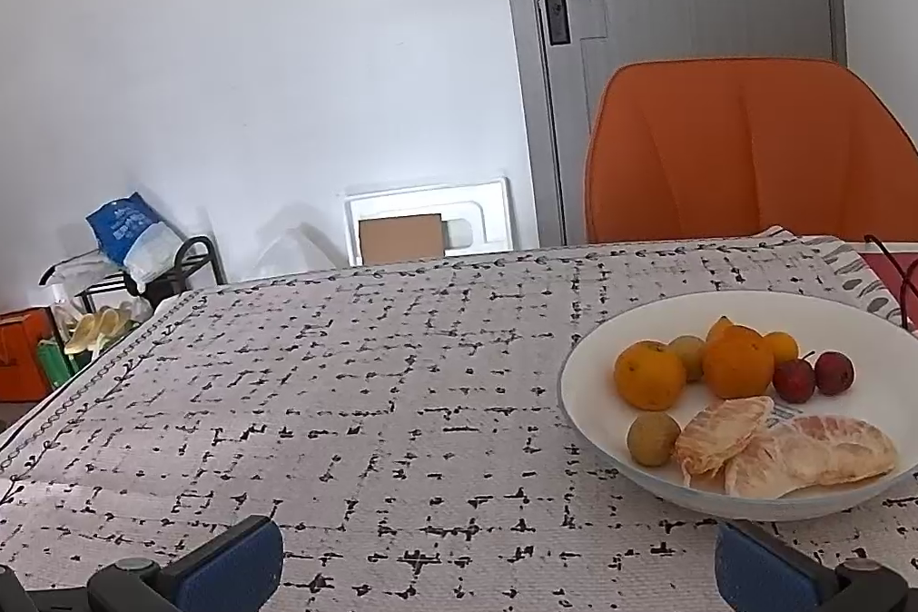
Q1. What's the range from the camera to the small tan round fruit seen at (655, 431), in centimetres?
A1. The depth is 31.5 centimetres.

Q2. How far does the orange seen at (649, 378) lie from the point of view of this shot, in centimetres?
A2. 35.2 centimetres from the camera.

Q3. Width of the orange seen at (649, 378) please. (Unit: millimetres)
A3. I'd estimate 39 millimetres.

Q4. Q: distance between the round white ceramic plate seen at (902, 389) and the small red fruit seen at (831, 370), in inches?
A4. Estimated: 1.7 inches.

